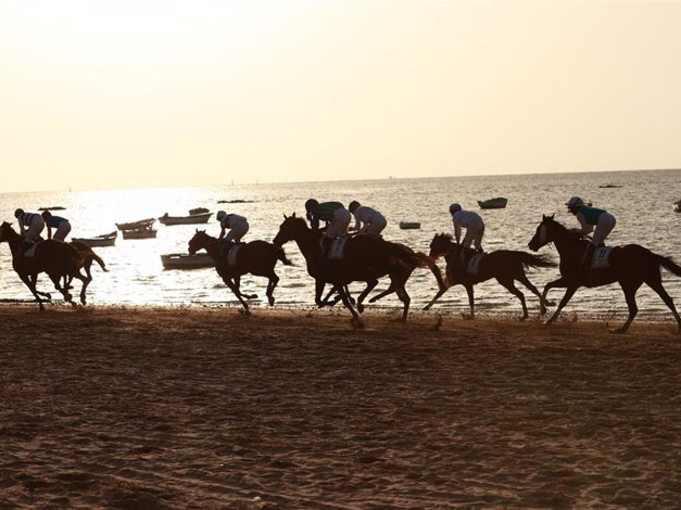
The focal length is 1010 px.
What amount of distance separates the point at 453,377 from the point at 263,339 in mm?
5294

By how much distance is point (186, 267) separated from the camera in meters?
52.3

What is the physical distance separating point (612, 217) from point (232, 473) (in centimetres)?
1142

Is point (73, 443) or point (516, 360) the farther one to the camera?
point (516, 360)

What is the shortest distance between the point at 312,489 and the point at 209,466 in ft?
4.18

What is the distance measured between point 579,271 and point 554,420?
881cm

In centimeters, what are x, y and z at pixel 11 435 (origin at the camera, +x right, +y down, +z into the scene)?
(-352, 193, 1080)

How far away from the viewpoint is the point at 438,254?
74.1 ft

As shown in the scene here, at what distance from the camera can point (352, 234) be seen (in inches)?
842

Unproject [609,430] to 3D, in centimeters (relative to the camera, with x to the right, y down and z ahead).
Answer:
(285, 186, 1069)

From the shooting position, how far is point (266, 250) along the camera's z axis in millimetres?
24204

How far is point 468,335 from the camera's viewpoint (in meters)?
18.7

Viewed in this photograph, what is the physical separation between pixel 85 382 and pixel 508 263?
11.6 meters

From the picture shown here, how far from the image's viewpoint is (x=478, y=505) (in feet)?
27.2

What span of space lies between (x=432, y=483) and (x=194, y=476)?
2.18 m

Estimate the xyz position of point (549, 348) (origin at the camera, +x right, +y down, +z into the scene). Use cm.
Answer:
(340, 153, 1644)

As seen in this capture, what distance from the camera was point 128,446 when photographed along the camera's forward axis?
1038 cm

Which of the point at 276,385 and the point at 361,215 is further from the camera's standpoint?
the point at 361,215

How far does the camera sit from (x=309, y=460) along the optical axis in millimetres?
9836

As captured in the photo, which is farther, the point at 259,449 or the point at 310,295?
the point at 310,295

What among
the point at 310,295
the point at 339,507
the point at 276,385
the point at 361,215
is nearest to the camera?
the point at 339,507

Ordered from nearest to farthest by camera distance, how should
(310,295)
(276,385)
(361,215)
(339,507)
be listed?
(339,507) < (276,385) < (361,215) < (310,295)

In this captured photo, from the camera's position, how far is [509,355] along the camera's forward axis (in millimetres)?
15842
